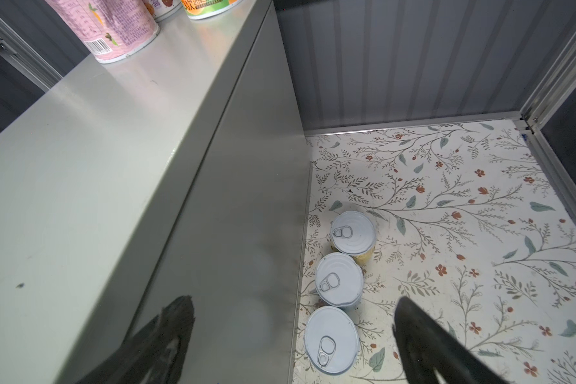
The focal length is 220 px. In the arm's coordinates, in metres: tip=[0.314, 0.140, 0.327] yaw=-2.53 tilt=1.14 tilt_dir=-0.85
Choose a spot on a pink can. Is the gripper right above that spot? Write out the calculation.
Pink can: at (114, 24)
Spot straight below the gripper: (335, 347)
Offset right in the image ≈ -0.156 m
Offset up in the image ≈ 0.223 m
Image right, in the arm's axes = (cos(yaw), sin(yaw)) = (cos(-2.53), sin(-2.53)) = (-0.819, -0.574)
Image up, in the arm's axes = (-sin(yaw), cos(yaw)) = (0.574, -0.819)
Move = offset right × image right + offset up × image up = -0.156 × (-0.819, -0.574) + 0.223 × (0.574, -0.819) = (0.256, -0.093) m
New position = tip + move = (0.314, 0.140) + (0.256, -0.093) = (0.570, 0.047) m
Distance to move = √(0.256² + (-0.093)²) = 0.272 m
Lined up (within 0.02 m)? 0.272 ≥ 0.02, so no
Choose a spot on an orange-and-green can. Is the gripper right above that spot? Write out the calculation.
Orange-and-green can: at (204, 9)
Spot straight below the gripper: (335, 347)
Offset right in the image ≈ -0.077 m
Offset up in the image ≈ 0.252 m
Image right, in the arm's axes = (cos(yaw), sin(yaw)) = (cos(-2.53), sin(-2.53)) = (-0.819, -0.574)
Image up, in the arm's axes = (-sin(yaw), cos(yaw)) = (0.574, -0.819)
Move = offset right × image right + offset up × image up = -0.077 × (-0.819, -0.574) + 0.252 × (0.574, -0.819) = (0.208, -0.162) m
New position = tip + move = (0.314, 0.140) + (0.208, -0.162) = (0.522, -0.022) m
Distance to move = √(0.208² + (-0.162)²) = 0.264 m
Lined up (within 0.02 m)? 0.264 ≥ 0.02, so no
